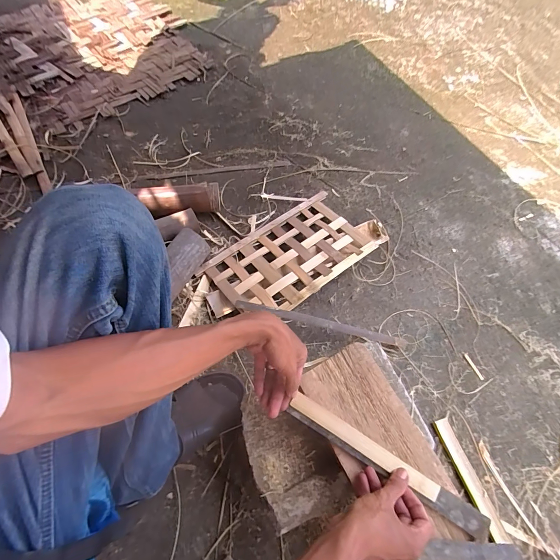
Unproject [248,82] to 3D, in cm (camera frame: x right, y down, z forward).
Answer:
(-10.7, -66.0, 105.7)

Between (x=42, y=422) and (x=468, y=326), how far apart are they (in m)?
0.76

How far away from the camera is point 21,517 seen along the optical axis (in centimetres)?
28.9

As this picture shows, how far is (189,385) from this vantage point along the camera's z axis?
60.3cm

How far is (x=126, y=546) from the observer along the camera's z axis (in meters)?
0.50

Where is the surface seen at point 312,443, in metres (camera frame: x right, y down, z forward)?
(0.052, 0.260, 0.505)

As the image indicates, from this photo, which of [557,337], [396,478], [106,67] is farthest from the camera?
[106,67]

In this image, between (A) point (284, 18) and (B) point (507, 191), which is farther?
(A) point (284, 18)

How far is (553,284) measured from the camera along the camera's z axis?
75.8 cm

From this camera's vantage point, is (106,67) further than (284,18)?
No

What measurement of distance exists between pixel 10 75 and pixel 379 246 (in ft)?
4.00

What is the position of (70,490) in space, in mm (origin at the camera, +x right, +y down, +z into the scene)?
(-218, 218, 328)

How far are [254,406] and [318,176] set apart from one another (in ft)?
2.11

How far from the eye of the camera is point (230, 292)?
27.61 inches

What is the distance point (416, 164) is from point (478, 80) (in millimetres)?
512

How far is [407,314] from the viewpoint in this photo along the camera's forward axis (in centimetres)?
71.2

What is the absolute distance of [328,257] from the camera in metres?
0.74

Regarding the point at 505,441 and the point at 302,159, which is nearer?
the point at 505,441

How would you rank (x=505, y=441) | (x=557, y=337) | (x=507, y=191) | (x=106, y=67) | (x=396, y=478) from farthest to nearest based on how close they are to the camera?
(x=106, y=67), (x=507, y=191), (x=557, y=337), (x=505, y=441), (x=396, y=478)

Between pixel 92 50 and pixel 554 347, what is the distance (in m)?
1.60

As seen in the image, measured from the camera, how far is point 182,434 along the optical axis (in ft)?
1.68

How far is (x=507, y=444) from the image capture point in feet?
1.97

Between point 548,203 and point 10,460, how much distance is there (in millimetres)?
1208
